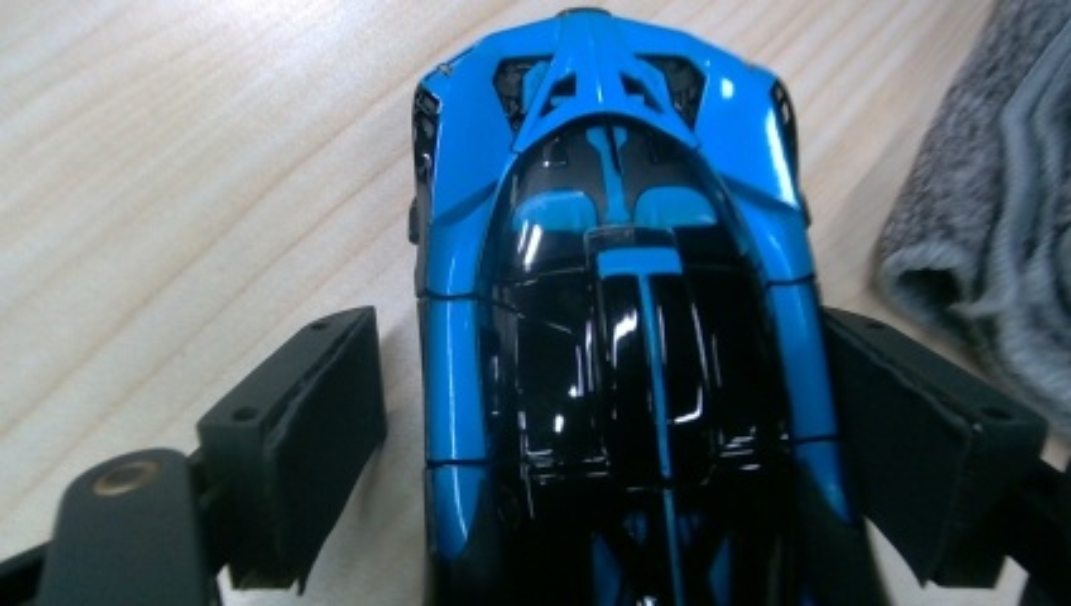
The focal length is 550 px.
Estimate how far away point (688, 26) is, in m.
0.130
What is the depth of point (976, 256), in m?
0.102
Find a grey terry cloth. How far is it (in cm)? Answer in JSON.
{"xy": [976, 236], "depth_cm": 10.3}
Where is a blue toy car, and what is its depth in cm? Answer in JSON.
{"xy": [635, 435], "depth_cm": 6.6}
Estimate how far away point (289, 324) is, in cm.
10.7
